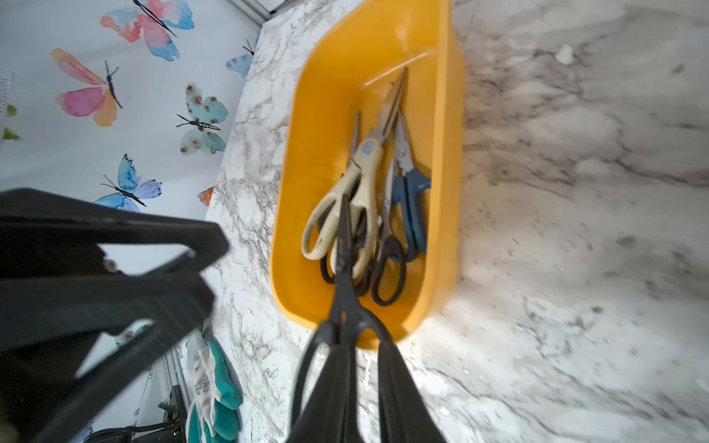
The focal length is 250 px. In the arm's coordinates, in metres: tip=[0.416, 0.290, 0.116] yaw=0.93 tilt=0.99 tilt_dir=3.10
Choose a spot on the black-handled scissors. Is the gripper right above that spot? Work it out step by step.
Black-handled scissors: at (390, 245)
Going straight down, the gripper lands at: (457, 335)
Error right in the image ≈ -0.036 m
Error up in the image ≈ 0.060 m
Image right, in the arm's axes = (cos(yaw), sin(yaw)) = (cos(0.93), sin(0.93)) = (0.598, 0.802)
Image up, in the arm's axes = (-sin(yaw), cos(yaw)) = (-0.802, 0.598)
Move = error right · image right + error up · image up = -0.036 · (0.598, 0.802) + 0.060 · (-0.802, 0.598) = (-0.070, 0.007) m
Target = tip + move = (0.416, 0.290) + (-0.070, 0.007) = (0.346, 0.297) m
Length of the move = √((-0.070)² + 0.007²) = 0.070 m
Lined up (within 0.02 m)? 0.070 ≥ 0.02, so no
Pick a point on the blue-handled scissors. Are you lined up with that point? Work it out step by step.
Blue-handled scissors: at (412, 183)
Going straight down, the gripper lands at: (457, 335)
Error right in the image ≈ -0.018 m
Error up in the image ≈ 0.106 m
Image right, in the arm's axes = (cos(yaw), sin(yaw)) = (cos(0.93), sin(0.93)) = (0.598, 0.802)
Image up, in the arm's axes = (-sin(yaw), cos(yaw)) = (-0.802, 0.598)
Move = error right · image right + error up · image up = -0.018 · (0.598, 0.802) + 0.106 · (-0.802, 0.598) = (-0.096, 0.049) m
Target = tip + move = (0.416, 0.290) + (-0.096, 0.049) = (0.320, 0.339) m
Length of the move = √((-0.096)² + 0.049²) = 0.108 m
Lined up (within 0.02 m)? 0.108 ≥ 0.02, so no
